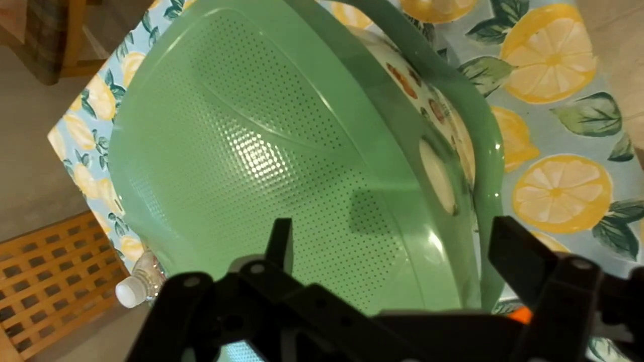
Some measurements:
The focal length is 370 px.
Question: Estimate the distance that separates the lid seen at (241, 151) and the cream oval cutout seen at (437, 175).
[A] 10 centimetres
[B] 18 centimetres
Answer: A

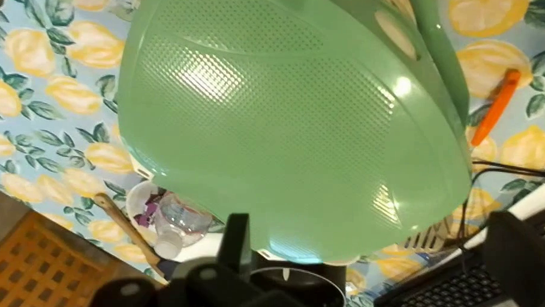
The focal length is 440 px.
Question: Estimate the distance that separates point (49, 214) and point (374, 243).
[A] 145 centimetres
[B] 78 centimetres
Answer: B

